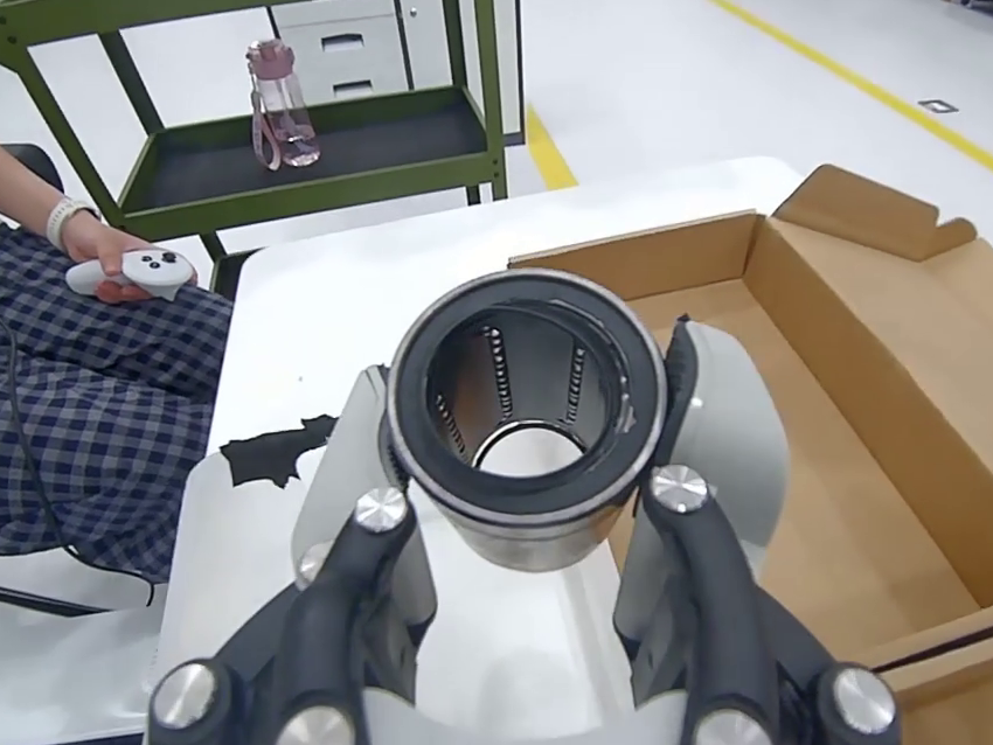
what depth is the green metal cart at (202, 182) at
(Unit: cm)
Somewhere near 100.9cm.
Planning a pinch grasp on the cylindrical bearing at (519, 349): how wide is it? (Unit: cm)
It measures about 5.2cm.
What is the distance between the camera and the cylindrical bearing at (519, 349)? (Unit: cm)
I'd estimate 12.6cm.
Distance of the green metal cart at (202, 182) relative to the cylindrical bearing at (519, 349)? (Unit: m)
I get 1.131m.
